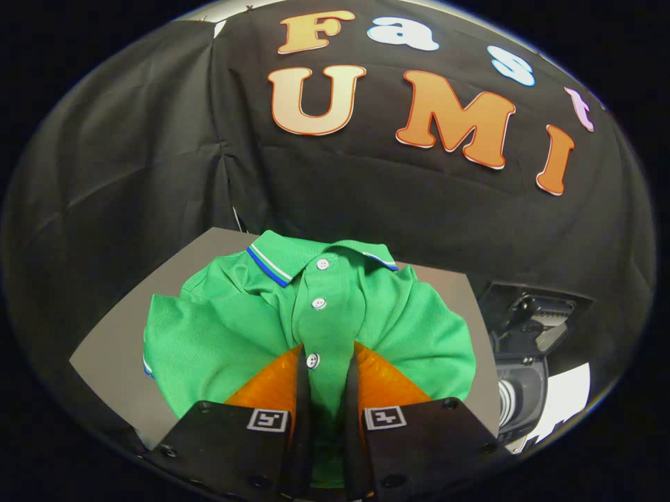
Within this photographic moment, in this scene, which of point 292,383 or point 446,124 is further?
point 446,124

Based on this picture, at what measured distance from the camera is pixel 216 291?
0.184m

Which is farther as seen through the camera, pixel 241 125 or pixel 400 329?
pixel 241 125

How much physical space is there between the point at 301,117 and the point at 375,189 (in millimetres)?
405

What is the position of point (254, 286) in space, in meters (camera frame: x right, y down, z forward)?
(-0.069, 0.035, 0.187)

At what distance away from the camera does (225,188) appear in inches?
34.48

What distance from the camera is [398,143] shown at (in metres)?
0.659

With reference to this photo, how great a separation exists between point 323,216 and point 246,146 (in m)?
0.478

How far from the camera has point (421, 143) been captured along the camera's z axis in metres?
0.637

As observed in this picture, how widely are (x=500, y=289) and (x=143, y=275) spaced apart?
155.8 centimetres

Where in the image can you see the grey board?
(105, 349)

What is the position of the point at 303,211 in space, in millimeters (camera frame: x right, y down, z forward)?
(-129, -186, 919)

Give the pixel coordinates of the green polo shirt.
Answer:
(238, 327)

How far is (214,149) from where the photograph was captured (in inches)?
29.43

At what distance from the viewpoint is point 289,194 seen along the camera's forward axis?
0.891 metres

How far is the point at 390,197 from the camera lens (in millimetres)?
780

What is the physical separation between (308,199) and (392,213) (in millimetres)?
328

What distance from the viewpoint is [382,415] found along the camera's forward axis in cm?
6.0

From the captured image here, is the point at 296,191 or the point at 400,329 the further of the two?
the point at 296,191
